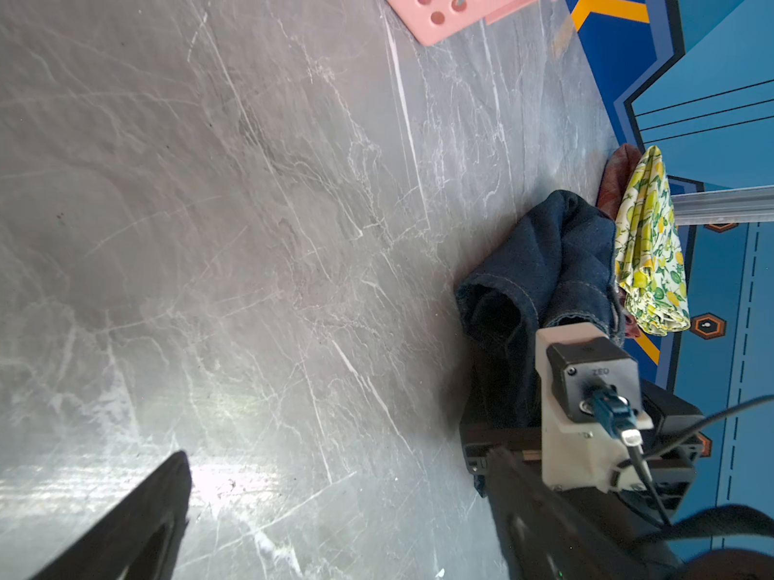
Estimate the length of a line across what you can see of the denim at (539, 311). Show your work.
Physical span ≈ 17.8 cm
Edges: (474, 376), (613, 240)
Apparent span = √((613 − 474)² + (376 − 240)²) = 194 px
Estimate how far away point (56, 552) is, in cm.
12.7
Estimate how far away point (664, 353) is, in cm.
62.0
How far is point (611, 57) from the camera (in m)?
0.452
